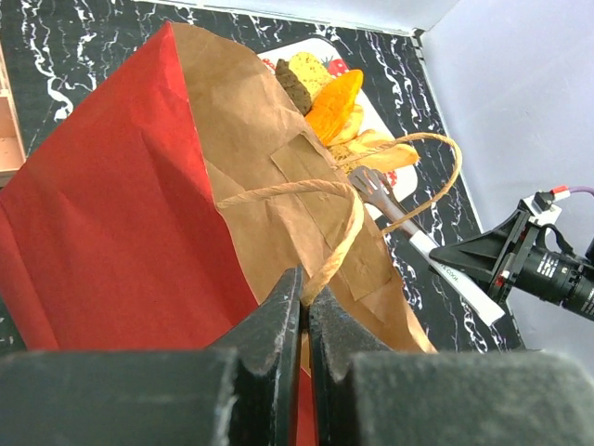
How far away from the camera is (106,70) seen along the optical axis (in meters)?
0.571

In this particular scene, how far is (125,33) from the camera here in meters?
0.602

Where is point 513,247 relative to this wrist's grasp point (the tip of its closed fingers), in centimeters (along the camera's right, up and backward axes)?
(25.5, -0.9, -31.7)

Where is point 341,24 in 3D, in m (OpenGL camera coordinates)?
(0.091, 0.404, -0.815)

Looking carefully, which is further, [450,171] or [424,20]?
[424,20]

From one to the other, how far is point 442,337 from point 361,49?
582 millimetres

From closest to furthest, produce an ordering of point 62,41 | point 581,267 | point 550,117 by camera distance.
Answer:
1. point 581,267
2. point 62,41
3. point 550,117

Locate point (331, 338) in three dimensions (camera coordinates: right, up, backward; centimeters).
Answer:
(0.7, -2.3, -8.1)

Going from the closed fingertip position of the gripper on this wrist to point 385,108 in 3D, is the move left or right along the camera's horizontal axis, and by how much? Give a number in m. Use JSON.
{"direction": "right", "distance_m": 0.175}

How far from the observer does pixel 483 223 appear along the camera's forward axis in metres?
0.829

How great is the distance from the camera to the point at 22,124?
1.649 ft

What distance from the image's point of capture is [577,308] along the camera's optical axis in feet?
1.413

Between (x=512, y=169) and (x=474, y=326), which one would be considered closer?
(x=474, y=326)

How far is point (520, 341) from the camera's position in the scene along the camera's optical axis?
78.0cm

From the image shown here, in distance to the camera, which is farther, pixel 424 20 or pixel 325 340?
pixel 424 20

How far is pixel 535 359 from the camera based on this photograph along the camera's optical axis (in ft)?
0.105

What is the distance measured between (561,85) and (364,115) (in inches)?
13.72

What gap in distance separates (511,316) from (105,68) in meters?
0.844

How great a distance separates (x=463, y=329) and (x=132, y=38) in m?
0.727

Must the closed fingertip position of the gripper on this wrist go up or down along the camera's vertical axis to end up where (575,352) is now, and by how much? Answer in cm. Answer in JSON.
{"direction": "down", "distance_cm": 22.1}

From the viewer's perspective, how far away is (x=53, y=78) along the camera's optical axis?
0.536 metres

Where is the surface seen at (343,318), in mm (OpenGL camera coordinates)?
(11, -23, -95)

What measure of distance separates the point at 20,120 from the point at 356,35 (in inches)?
24.52

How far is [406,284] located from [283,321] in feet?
2.068

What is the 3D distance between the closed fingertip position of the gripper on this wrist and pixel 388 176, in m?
0.620

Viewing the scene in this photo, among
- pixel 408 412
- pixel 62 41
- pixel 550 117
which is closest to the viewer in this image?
pixel 408 412

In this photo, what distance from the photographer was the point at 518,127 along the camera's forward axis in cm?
76.6
